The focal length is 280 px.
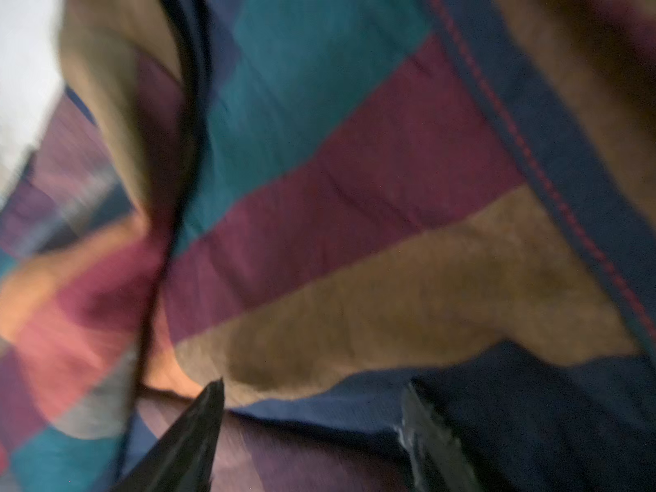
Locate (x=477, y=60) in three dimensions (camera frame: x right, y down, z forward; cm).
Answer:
(3.4, -4.0, 6.6)

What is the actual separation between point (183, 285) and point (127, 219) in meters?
0.033

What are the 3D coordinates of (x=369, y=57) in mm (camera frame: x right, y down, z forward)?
(11, -47, 74)

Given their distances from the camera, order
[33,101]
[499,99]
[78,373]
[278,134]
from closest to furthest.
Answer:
[499,99]
[278,134]
[78,373]
[33,101]

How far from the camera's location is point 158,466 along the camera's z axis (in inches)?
2.32

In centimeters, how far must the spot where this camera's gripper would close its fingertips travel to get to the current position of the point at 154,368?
8.5

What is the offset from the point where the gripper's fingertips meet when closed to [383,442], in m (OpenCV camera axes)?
(0.026, 0.017, 0.008)

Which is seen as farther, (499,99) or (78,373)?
(78,373)

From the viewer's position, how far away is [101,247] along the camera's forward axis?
0.338 feet

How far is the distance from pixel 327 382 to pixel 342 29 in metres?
0.106

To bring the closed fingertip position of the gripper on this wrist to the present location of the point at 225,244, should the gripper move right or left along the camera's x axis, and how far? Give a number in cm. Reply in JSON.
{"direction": "left", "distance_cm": 3.4}

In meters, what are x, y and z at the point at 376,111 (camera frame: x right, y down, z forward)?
(0.013, -0.035, 0.077)

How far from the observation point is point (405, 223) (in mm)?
81

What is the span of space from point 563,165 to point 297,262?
0.241ft

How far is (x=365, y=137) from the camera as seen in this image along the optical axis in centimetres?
8.0

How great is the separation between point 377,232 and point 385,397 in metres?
0.056

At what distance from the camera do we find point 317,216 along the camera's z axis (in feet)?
0.299

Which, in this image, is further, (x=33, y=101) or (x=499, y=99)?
(x=33, y=101)

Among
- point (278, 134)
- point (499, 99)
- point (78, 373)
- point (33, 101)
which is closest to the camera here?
point (499, 99)

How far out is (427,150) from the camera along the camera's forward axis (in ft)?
0.244

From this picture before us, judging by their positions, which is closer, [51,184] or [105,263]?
[105,263]

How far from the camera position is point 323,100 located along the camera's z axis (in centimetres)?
8.2

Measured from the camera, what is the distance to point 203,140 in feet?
0.344

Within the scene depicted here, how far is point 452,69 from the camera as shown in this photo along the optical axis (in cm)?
6.8

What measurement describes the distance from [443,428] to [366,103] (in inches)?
3.28

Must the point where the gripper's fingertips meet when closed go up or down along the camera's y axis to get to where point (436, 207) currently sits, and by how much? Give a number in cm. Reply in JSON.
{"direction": "up", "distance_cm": 5.9}

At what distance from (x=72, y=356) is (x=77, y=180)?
0.075 metres
